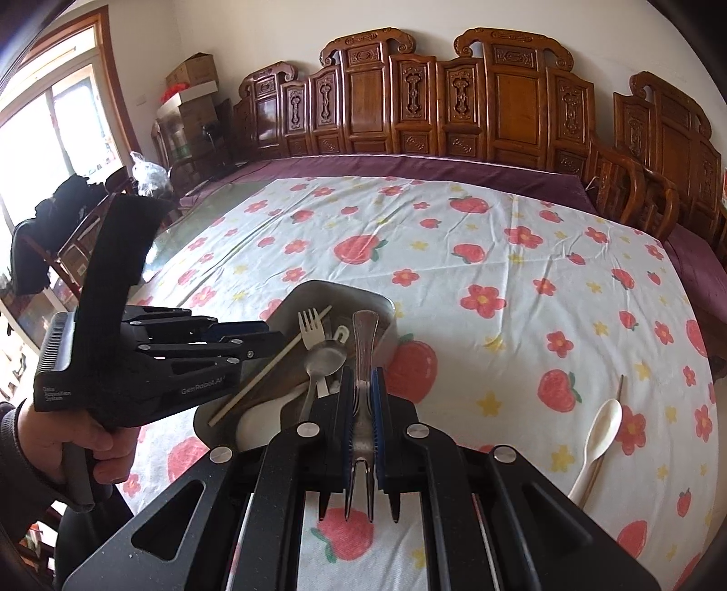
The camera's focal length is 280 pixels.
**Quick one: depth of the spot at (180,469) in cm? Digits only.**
21.7

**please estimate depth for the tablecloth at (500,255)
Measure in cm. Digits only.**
37.4

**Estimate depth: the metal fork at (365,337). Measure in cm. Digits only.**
13.7

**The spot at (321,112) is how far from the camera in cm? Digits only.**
122.4

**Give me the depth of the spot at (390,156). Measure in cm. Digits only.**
111.6

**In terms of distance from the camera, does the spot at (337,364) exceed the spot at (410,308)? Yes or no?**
No.

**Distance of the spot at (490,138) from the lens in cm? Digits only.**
92.5

